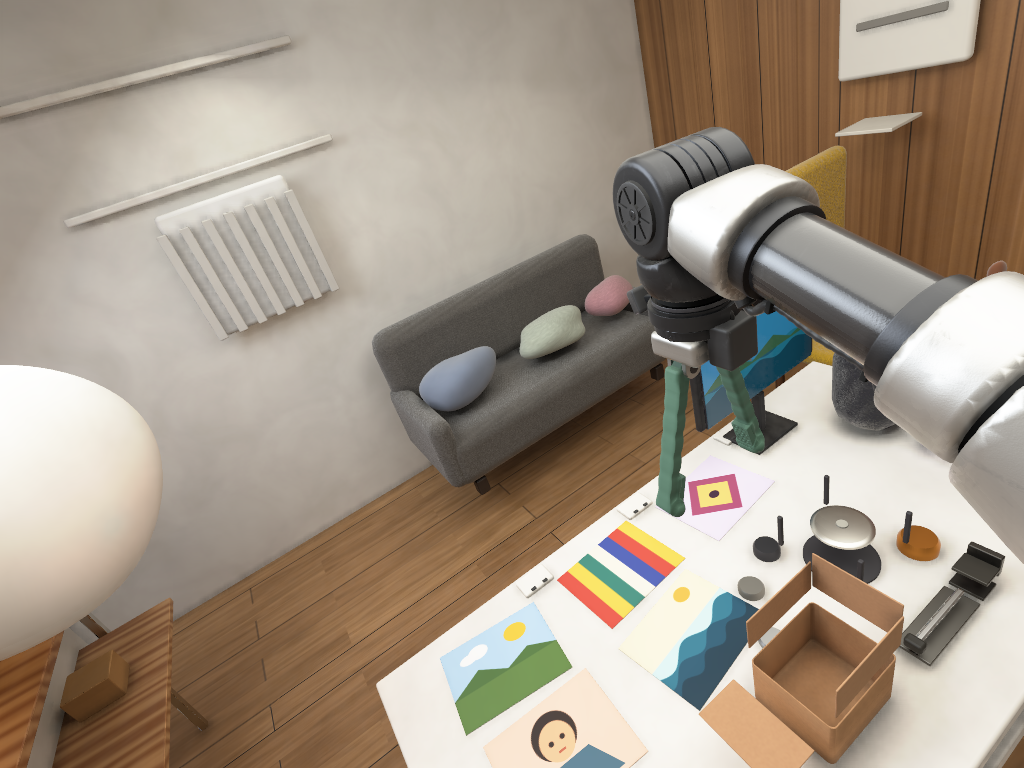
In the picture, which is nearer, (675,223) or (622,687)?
(675,223)

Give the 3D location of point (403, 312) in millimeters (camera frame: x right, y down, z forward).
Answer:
(-598, -394, 2861)

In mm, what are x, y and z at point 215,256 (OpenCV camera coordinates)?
(-1285, -553, 2250)

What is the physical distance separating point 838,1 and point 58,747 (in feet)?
12.59

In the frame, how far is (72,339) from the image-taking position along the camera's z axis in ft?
7.09

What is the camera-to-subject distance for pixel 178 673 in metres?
2.41

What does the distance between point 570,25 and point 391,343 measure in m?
2.02

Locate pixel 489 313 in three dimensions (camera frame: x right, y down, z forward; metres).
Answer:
(-0.120, -0.375, 2.761)

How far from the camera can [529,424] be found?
8.240 ft

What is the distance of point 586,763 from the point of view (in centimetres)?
97.1

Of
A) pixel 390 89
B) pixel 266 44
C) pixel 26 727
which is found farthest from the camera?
pixel 390 89

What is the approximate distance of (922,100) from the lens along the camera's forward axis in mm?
2134

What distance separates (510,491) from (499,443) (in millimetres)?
492

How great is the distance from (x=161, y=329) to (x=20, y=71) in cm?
100.6

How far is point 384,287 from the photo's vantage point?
276.5cm

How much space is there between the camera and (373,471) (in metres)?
3.06

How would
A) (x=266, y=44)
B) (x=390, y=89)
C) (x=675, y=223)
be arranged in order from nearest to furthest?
1. (x=675, y=223)
2. (x=266, y=44)
3. (x=390, y=89)

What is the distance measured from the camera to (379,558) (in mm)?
2681

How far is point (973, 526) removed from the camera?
1.15m

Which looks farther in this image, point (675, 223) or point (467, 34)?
point (467, 34)

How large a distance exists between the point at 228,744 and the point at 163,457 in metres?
1.27

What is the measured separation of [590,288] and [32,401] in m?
2.59

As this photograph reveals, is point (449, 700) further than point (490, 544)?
No
